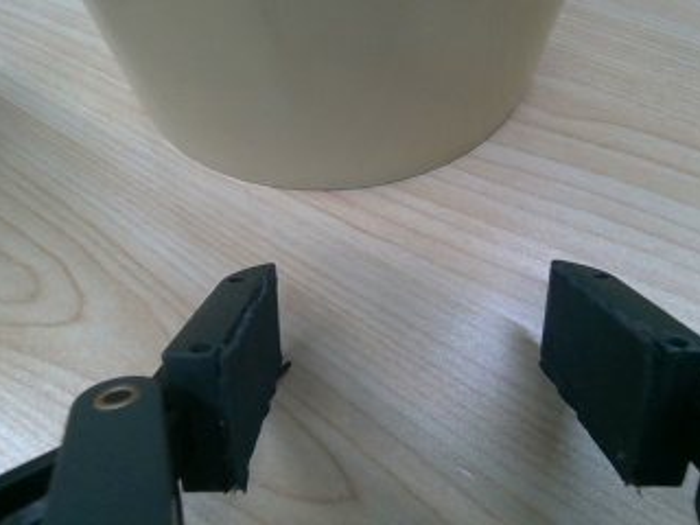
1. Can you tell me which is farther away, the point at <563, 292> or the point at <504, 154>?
The point at <504, 154> is the more distant one.
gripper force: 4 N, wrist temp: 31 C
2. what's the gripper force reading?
4 N
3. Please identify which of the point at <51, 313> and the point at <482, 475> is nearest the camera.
Looks like the point at <482, 475>.
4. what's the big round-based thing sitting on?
a light wood-grain surface
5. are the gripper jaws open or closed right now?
open
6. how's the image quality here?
It's a bit soft and grainy, but well lit enough to see everything clearly.
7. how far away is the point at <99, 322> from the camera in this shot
It's roughly 11.5 centimeters from the lens.
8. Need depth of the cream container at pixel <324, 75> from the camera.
Estimated at 9.9 centimeters.
